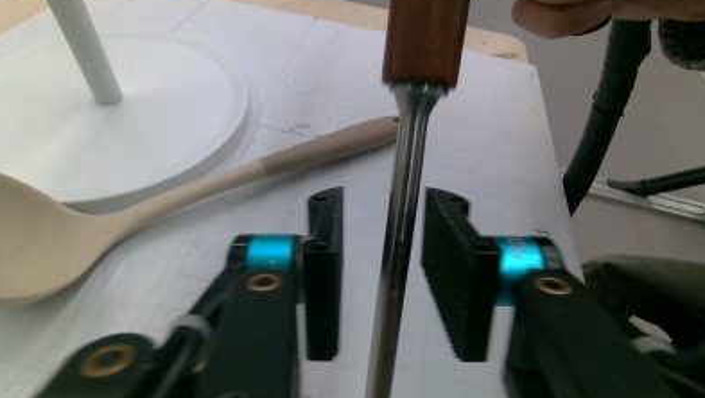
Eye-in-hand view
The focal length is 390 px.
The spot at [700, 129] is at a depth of 1574 mm.
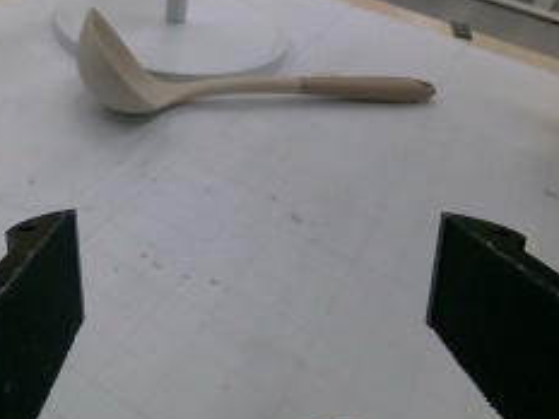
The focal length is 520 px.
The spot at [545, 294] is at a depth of 79 mm.
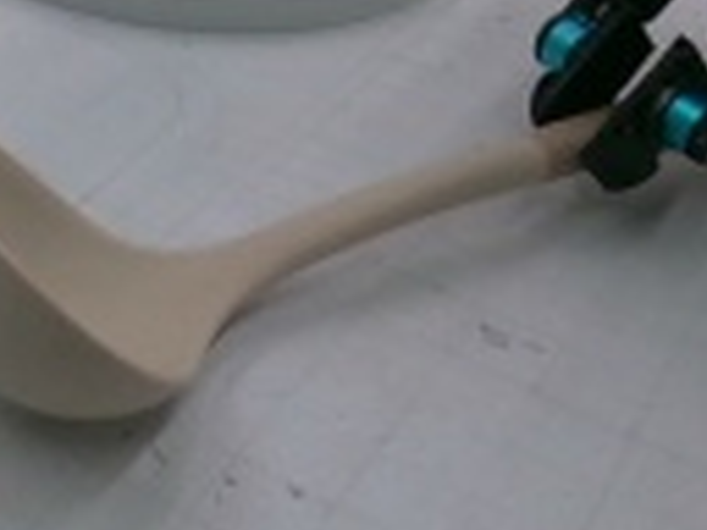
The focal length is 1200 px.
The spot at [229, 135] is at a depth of 350 mm.
